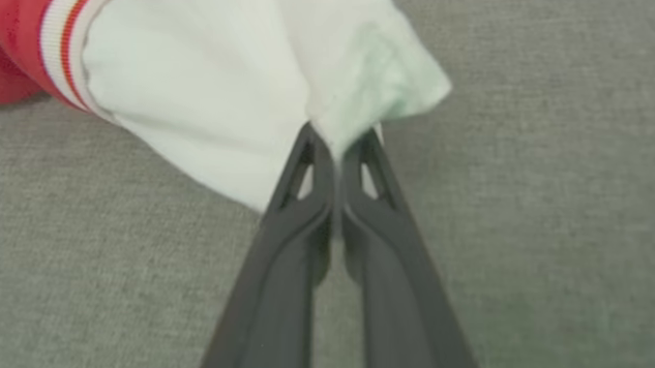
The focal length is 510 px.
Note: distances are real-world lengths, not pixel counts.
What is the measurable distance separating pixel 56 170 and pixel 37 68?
3.3 centimetres

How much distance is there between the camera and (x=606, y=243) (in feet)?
0.427

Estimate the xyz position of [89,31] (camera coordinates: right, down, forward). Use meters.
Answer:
(-0.065, -0.041, 0.132)

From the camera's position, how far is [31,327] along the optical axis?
0.449 ft

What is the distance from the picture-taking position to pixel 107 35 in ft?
0.430

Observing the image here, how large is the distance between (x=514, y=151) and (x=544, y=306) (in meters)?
0.043

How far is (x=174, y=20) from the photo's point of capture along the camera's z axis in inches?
5.16

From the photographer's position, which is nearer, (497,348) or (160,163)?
(497,348)

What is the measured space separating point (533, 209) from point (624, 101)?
0.160 ft

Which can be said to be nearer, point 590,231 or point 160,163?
point 590,231

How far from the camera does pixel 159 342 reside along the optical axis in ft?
0.431

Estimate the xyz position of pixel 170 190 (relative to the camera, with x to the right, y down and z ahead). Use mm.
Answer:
(-46, 2, 150)

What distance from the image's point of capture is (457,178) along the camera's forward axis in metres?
0.143

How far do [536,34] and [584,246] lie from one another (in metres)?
0.075

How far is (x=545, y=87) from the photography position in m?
0.154

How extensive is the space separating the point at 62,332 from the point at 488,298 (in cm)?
10.8

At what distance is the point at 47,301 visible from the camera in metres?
0.140

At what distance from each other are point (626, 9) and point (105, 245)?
185 mm

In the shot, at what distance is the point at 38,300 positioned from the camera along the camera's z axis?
0.140m

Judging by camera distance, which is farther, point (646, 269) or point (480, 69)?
point (480, 69)

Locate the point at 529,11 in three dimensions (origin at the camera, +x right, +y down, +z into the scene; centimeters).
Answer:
(7.2, -6.1, 17.1)
